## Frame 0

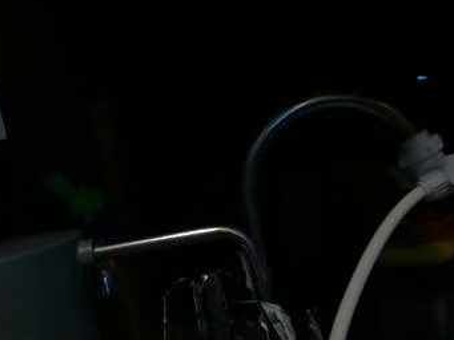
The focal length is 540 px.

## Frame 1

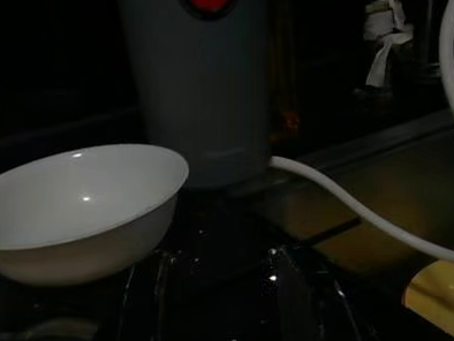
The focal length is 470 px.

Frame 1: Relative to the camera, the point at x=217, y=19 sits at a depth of 33.8 cm.
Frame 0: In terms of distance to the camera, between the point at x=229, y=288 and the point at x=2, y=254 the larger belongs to the point at x=2, y=254.
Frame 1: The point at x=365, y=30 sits 55.0 cm from the camera.
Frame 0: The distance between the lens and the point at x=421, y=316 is 62.4 cm.
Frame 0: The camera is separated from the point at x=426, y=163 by 49.2 cm.
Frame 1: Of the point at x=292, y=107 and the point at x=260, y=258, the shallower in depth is the point at x=260, y=258.
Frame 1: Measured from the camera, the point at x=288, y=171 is 44.7 cm away.
